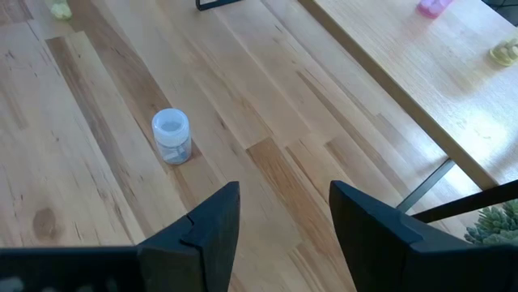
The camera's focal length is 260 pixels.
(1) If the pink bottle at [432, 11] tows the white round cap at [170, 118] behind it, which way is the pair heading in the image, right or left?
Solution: Right
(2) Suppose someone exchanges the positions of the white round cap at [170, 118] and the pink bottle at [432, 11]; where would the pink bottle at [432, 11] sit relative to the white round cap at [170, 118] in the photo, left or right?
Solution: Left
